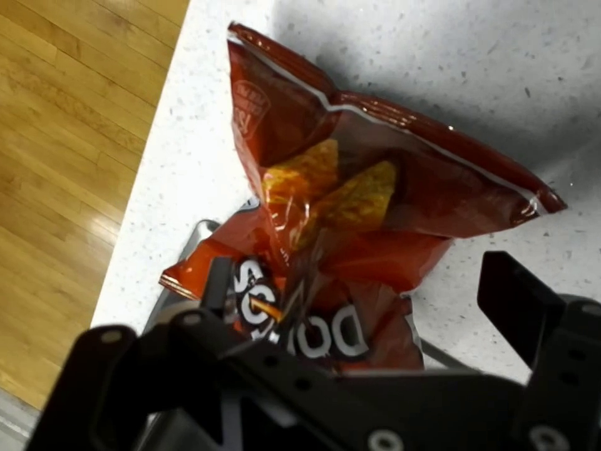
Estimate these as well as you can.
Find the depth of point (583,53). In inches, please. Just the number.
6.5
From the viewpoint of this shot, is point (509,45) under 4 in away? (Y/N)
N
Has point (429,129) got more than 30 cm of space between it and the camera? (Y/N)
N
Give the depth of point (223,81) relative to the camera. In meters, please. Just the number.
0.199
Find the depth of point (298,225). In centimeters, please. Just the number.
15.1
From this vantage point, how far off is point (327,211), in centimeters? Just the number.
15.6
